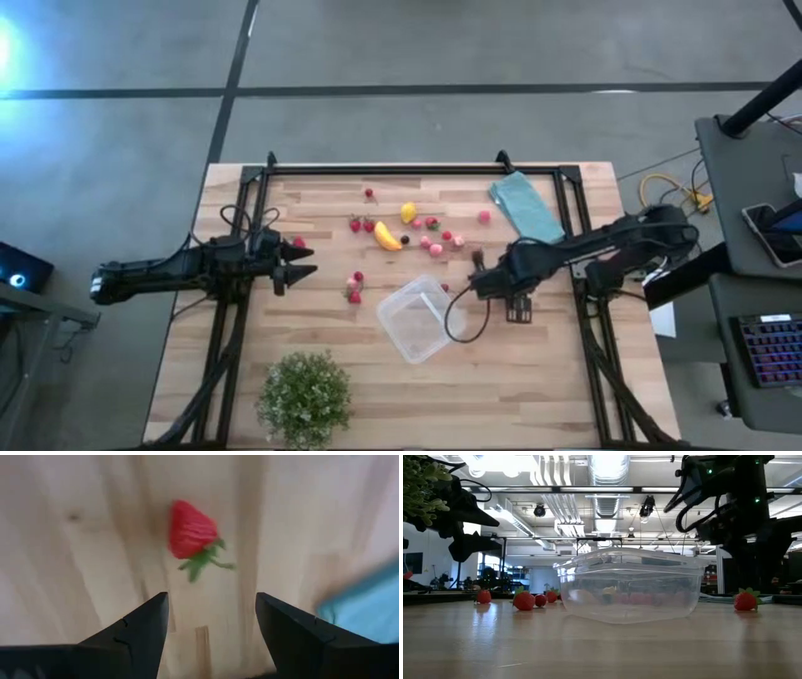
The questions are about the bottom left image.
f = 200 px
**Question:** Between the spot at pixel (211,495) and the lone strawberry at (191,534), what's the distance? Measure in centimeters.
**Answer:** approx. 2.9 cm

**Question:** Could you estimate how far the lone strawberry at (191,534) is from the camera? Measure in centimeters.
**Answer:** approx. 12.5 cm

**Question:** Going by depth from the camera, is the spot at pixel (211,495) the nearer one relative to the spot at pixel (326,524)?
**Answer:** yes

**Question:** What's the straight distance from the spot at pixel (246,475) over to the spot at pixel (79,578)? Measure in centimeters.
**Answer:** approx. 13.0 cm

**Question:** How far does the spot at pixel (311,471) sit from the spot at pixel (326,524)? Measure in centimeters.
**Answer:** approx. 4.3 cm

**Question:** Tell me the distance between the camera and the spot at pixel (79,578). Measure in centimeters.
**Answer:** approx. 14.0 cm

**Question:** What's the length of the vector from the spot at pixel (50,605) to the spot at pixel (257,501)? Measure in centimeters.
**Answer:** approx. 16.3 cm

